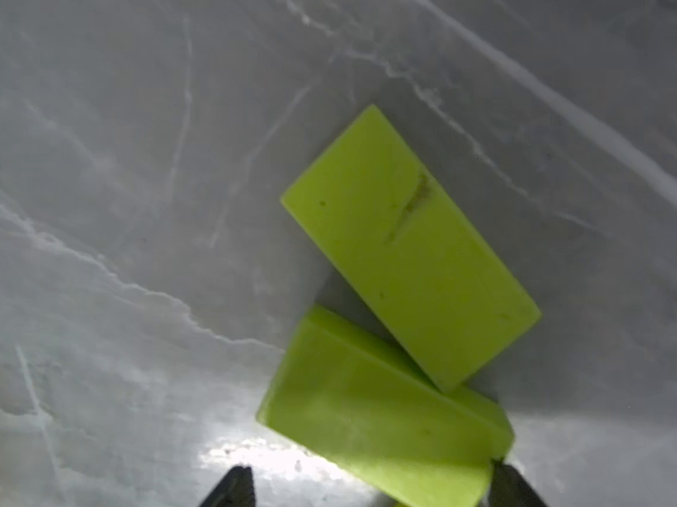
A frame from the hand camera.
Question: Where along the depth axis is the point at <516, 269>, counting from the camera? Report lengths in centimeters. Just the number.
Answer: 10.4

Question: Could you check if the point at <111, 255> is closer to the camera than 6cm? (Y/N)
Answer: N

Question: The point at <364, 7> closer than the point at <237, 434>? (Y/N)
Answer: Y

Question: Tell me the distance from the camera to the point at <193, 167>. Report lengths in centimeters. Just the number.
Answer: 11.0

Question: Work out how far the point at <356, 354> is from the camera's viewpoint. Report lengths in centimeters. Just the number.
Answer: 9.8

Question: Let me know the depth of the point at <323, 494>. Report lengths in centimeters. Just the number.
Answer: 12.0

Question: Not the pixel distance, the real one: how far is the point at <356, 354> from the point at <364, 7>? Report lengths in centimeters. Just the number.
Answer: 8.0

